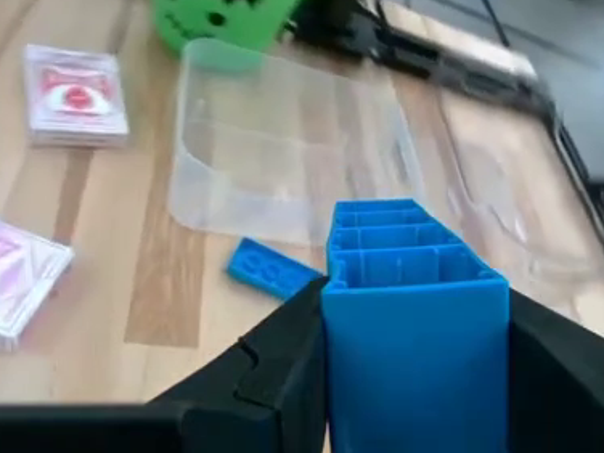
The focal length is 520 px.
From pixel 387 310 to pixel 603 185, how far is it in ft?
2.32

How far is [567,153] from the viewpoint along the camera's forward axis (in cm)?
70.8

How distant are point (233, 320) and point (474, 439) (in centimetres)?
31.1

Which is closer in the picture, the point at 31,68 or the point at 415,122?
the point at 31,68

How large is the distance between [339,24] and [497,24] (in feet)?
11.13

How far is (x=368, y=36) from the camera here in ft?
2.17

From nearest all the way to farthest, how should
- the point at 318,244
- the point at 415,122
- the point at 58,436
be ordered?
the point at 58,436
the point at 318,244
the point at 415,122

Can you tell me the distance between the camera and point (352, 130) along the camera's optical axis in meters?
0.57

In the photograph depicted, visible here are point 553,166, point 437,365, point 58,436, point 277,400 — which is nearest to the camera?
point 58,436

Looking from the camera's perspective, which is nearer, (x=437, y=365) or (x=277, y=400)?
(x=277, y=400)

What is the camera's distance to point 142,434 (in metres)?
0.04

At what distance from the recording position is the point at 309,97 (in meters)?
0.55

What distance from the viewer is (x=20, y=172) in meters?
0.39

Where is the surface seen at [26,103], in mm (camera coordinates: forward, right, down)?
(432, -214, -97)

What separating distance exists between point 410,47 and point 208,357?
0.53 m

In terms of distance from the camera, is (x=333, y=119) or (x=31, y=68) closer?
(x=31, y=68)

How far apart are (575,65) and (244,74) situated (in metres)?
3.92

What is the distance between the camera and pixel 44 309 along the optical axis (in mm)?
344

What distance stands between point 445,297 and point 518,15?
14.263 feet

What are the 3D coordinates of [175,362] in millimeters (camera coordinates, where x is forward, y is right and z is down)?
(354, -81, 88)

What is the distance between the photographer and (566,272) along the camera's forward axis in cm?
56.6

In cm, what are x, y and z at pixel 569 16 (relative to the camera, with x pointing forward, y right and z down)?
(425.5, 233.3, -183.0)

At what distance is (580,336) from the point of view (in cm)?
7.4
